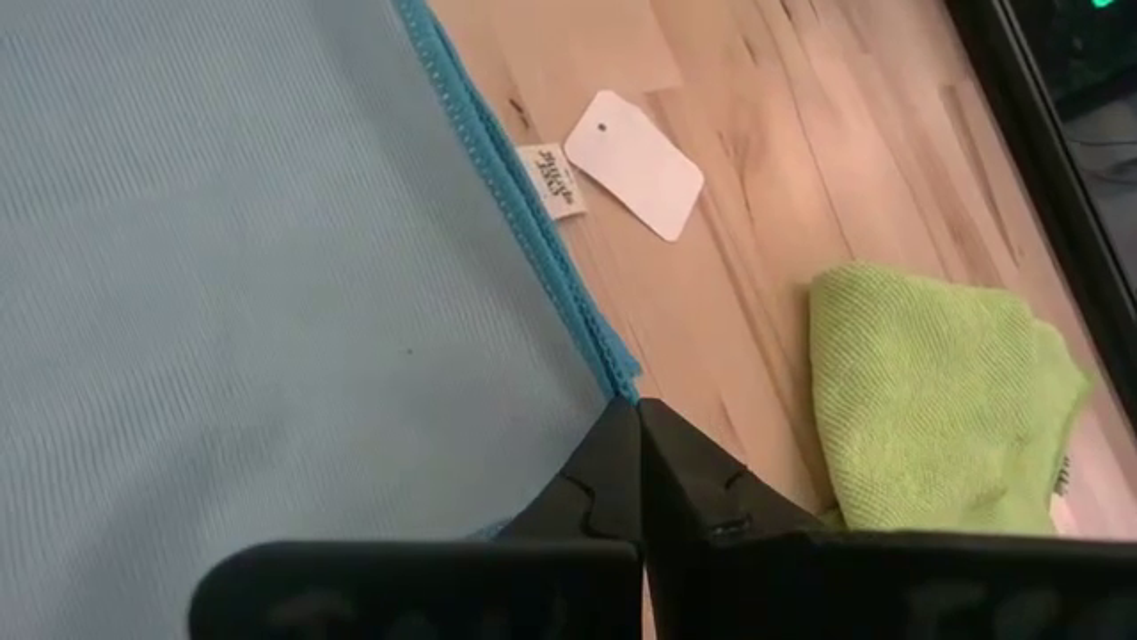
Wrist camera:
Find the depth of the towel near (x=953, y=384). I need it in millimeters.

I'd estimate 216 mm.

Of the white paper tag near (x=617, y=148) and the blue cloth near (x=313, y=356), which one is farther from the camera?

The more distant is the white paper tag.

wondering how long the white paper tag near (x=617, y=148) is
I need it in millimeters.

49 mm end to end.

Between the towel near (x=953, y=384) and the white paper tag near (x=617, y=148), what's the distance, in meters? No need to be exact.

Looks like 0.15 m.

